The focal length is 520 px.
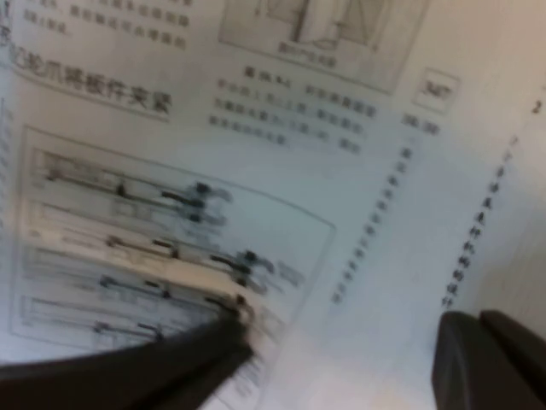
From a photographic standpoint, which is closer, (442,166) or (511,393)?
(511,393)

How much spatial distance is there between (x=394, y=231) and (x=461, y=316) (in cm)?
2.5

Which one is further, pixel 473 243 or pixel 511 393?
pixel 473 243

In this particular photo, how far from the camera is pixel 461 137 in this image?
0.12 meters

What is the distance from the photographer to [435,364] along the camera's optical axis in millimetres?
121

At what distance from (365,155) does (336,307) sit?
39mm

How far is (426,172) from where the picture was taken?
0.404 feet

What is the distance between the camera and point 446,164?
0.12 m

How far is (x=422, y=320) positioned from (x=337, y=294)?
2.2 centimetres

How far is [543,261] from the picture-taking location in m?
0.12

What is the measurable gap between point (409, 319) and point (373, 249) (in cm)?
1.9

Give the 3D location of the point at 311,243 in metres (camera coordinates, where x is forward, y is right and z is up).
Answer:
(0.129, 0.010, -0.007)

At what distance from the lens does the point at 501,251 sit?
4.92 inches

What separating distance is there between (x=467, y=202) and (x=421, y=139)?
1.9 cm

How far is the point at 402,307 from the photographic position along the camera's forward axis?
0.13m

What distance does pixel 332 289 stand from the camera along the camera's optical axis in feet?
0.43

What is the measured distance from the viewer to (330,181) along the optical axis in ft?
0.41

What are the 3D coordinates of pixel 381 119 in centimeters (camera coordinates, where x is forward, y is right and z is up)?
(12.1, 2.6, 2.3)

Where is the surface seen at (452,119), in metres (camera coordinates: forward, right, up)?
(0.120, 0.042, 0.022)
